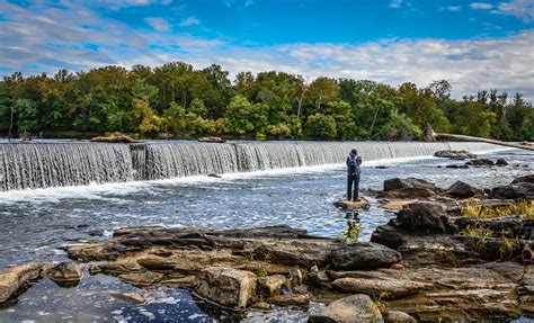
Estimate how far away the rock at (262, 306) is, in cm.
743.0
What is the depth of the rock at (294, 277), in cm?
855.1
